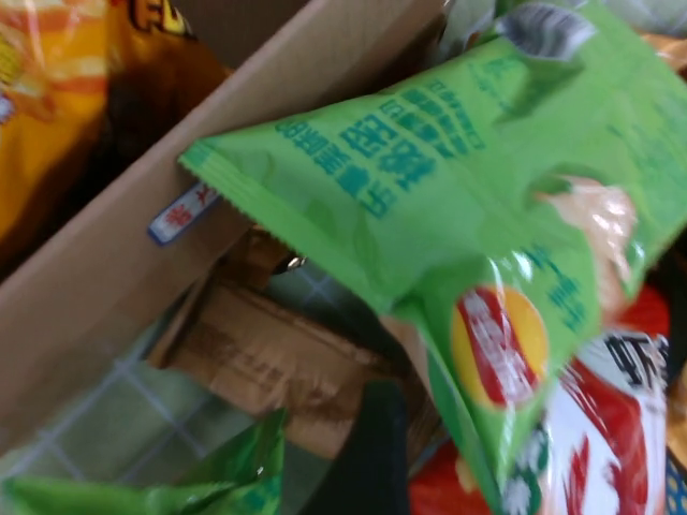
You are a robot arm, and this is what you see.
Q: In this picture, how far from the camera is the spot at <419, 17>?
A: 279 mm from the camera.
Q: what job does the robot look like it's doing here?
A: It looks like it's picking or sorting packaged snacks.
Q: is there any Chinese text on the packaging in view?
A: Yes, there are Chinese characters printed on the packaging.
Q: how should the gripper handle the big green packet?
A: Pinch it gently by a sealed edge so the packet doesn't burst or its contents get crushed.
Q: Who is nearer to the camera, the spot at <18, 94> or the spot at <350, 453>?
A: The spot at <350, 453> is closest.
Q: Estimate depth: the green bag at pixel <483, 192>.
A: 191 mm.
